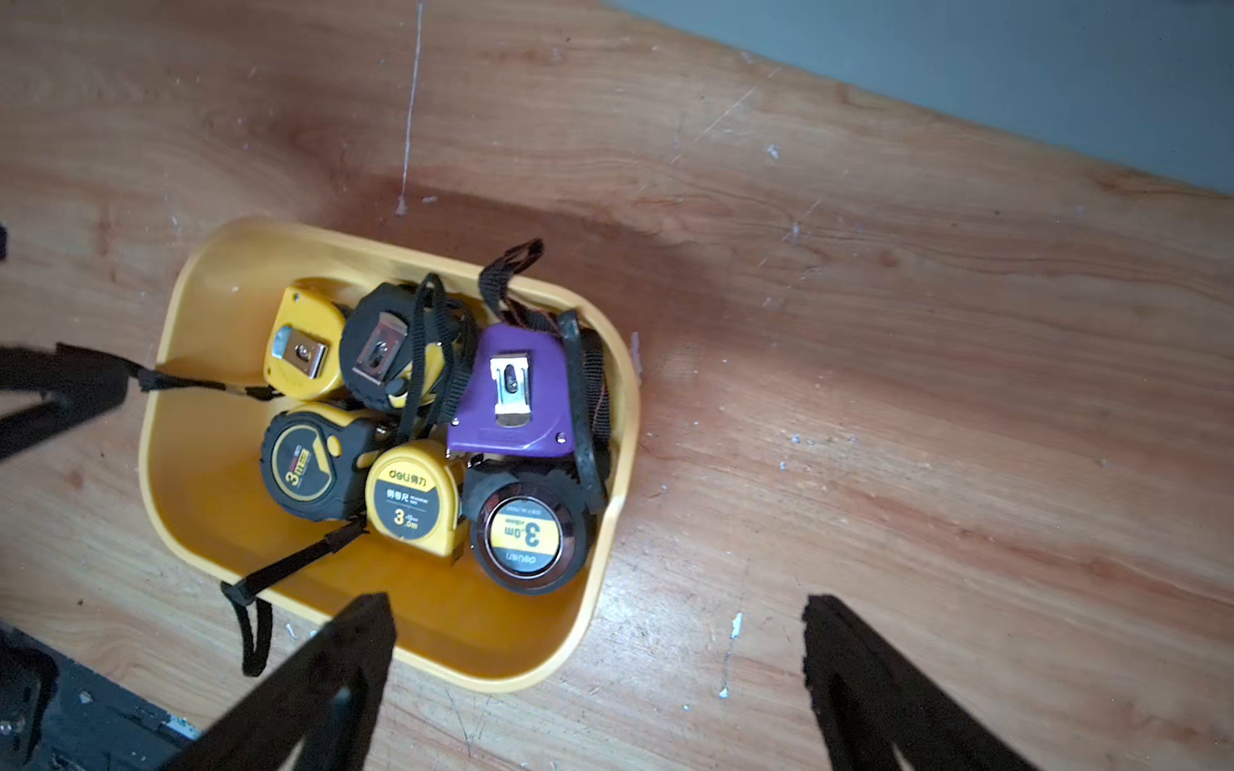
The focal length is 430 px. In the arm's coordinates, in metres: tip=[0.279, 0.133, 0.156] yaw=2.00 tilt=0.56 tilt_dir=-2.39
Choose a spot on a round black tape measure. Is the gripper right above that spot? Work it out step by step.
Round black tape measure: pixel (323, 445)
Spot straight below the gripper: (657, 493)
Gap right in the image ~ -0.171 m
Gap up in the image ~ 0.022 m
Image right, in the arm's axes = (cos(yaw), sin(yaw)) = (cos(2.00), sin(2.00)) = (-0.416, 0.909)
Image up, in the arm's axes = (-sin(yaw), cos(yaw)) = (-0.909, -0.416)
Move = gap right * image right + gap up * image up = -0.171 * (-0.416, 0.909) + 0.022 * (-0.909, -0.416) = (0.051, -0.165) m
Goal = tip + move = (0.279, 0.133) + (0.051, -0.165) = (0.330, -0.032) m
Length of the move = sqrt(0.051**2 + (-0.165)**2) = 0.173 m
Lined up (within 0.02 m)? 0.173 >= 0.02, so no
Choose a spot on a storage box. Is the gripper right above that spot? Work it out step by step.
Storage box: pixel (212, 509)
Spot straight below the gripper: (657, 493)
Gap right in the image ~ -0.230 m
Gap up in the image ~ -0.010 m
Image right, in the arm's axes = (cos(yaw), sin(yaw)) = (cos(2.00), sin(2.00)) = (-0.416, 0.909)
Image up, in the arm's axes = (-sin(yaw), cos(yaw)) = (-0.909, -0.416)
Move = gap right * image right + gap up * image up = -0.230 * (-0.416, 0.909) + (-0.010) * (-0.909, -0.416) = (0.105, -0.205) m
Goal = tip + move = (0.279, 0.133) + (0.105, -0.205) = (0.384, -0.072) m
Length of the move = sqrt(0.105**2 + (-0.205)**2) = 0.230 m
Lined up (within 0.02 m)? 0.230 >= 0.02, so no
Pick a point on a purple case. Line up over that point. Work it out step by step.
Purple case: pixel (511, 421)
Spot straight below the gripper: (657, 493)
Gap right in the image ~ -0.066 m
Gap up in the image ~ 0.036 m
Image right, in the arm's axes = (cos(yaw), sin(yaw)) = (cos(2.00), sin(2.00)) = (-0.416, 0.909)
Image up, in the arm's axes = (-sin(yaw), cos(yaw)) = (-0.909, -0.416)
Move = gap right * image right + gap up * image up = -0.066 * (-0.416, 0.909) + 0.036 * (-0.909, -0.416) = (-0.005, -0.075) m
Goal = tip + move = (0.279, 0.133) + (-0.005, -0.075) = (0.274, 0.058) m
Length of the move = sqrt((-0.005)**2 + (-0.075)**2) = 0.075 m
Lined up already (within 0.02 m)? 0.075 >= 0.02, so no
